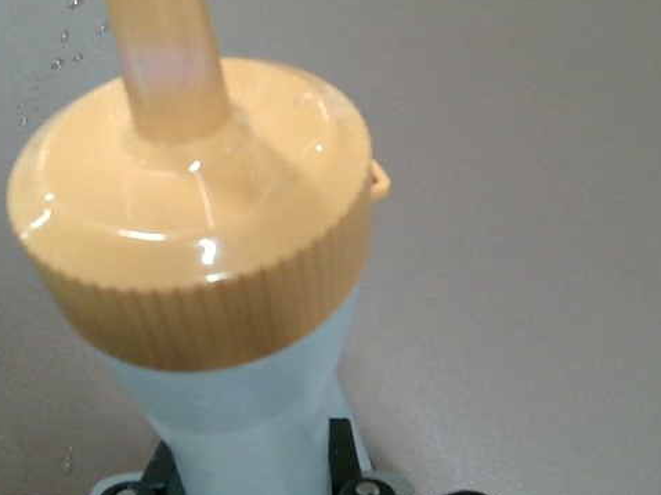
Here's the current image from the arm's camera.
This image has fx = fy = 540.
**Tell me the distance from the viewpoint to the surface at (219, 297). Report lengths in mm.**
68 mm.

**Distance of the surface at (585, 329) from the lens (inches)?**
8.7 in.

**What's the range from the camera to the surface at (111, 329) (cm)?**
7.1 cm.

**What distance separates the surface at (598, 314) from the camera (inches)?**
8.8 in.

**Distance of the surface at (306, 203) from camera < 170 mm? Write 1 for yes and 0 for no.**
1

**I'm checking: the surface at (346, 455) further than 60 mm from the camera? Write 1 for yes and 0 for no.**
1

